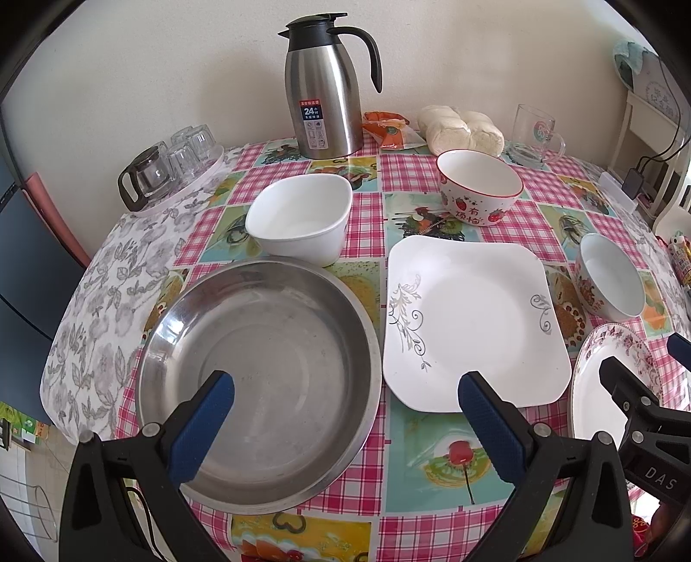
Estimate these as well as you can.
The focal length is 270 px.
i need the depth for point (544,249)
265 mm
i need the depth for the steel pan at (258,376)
223 mm
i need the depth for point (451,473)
157 mm
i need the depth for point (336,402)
203 mm
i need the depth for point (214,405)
88 mm
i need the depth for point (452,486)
151 mm
